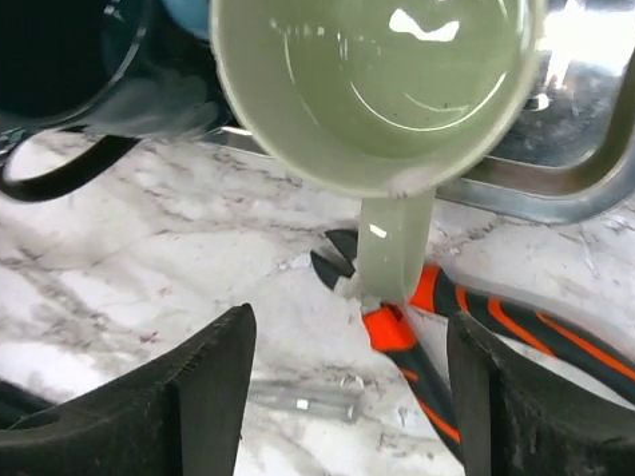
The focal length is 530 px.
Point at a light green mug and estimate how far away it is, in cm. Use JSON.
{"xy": [374, 52], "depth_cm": 21.7}
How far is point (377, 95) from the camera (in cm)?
22.2
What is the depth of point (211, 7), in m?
0.138
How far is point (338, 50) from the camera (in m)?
0.211
